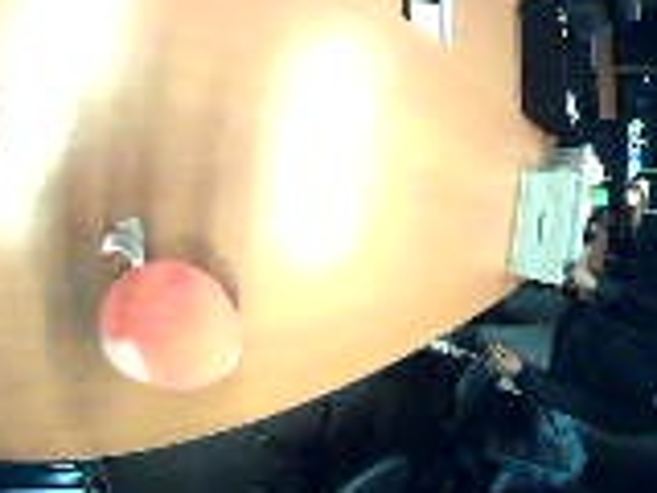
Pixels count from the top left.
1. Need depth of the surface at (x=346, y=232) from the camera.
43.3 cm.
2. What is the depth value of the surface at (x=318, y=359)?
45.0 cm.
3. How far away from the viewer does the surface at (x=523, y=199) sit?
82.6 cm.
4. What is the distance between the camera and the surface at (x=149, y=84)?
24.1 cm.
5. Camera distance of the surface at (x=474, y=462)?
135.9 cm.
6. I'd like to know the distance between the surface at (x=318, y=359) and the surface at (x=363, y=47).
46.2 cm.
7. I want the one farther from the camera, the surface at (x=363, y=47) or the surface at (x=429, y=112).
The surface at (x=429, y=112).
8. how far away is the surface at (x=474, y=462) from the surface at (x=523, y=199)
142.9 cm.
